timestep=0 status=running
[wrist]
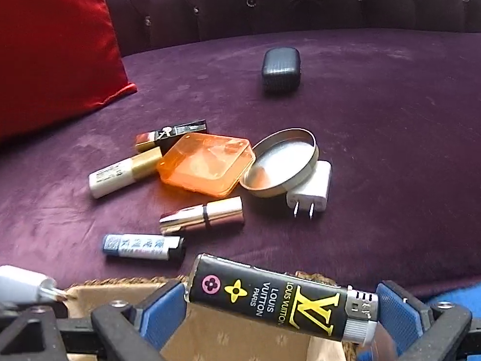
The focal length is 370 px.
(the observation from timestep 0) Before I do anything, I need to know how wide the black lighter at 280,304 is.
~0.019 m
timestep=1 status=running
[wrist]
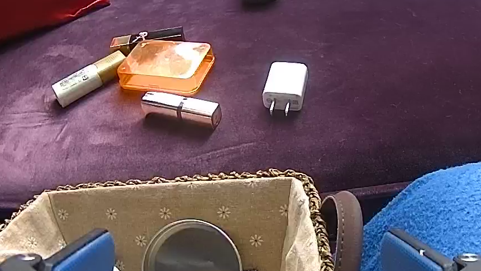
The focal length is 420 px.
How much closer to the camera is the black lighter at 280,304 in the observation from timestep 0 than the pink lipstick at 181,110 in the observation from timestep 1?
0.209 m
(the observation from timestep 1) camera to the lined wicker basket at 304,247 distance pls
~0.228 m
